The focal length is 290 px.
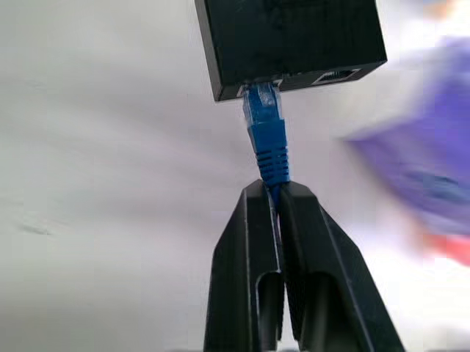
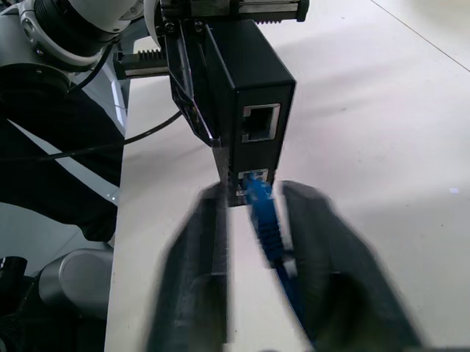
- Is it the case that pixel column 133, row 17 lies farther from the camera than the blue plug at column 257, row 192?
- yes
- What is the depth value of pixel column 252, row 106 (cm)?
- 9 centimeters
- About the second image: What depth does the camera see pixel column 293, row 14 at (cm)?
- 12 centimeters
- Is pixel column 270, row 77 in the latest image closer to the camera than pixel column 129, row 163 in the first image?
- yes
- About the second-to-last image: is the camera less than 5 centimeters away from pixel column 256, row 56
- no
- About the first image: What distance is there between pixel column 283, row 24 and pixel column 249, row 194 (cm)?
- 5 centimeters
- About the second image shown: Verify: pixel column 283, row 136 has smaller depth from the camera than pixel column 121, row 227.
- yes
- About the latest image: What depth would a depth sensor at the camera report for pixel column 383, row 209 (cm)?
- 22 centimeters
